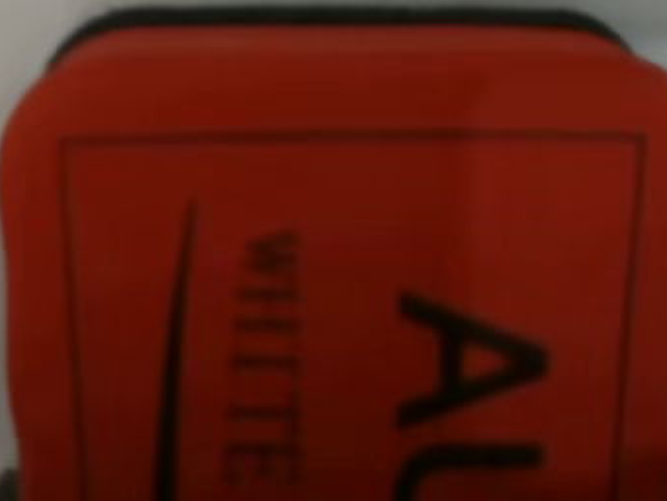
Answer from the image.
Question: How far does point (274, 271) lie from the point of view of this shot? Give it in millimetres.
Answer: 90 mm

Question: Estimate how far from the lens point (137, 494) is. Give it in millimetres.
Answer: 95 mm

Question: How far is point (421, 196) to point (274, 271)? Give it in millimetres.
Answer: 12 mm

